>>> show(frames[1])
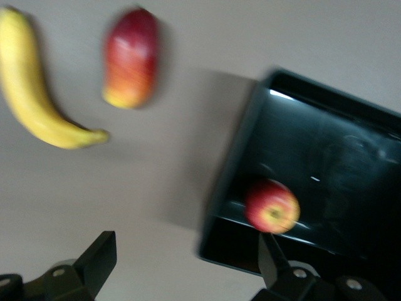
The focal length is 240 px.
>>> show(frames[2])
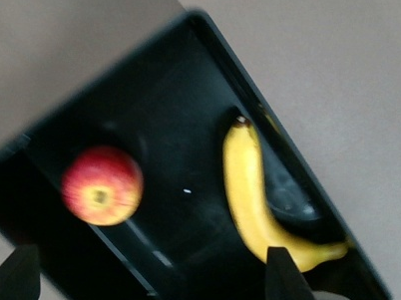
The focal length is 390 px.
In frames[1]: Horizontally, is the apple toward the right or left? right
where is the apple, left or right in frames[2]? left
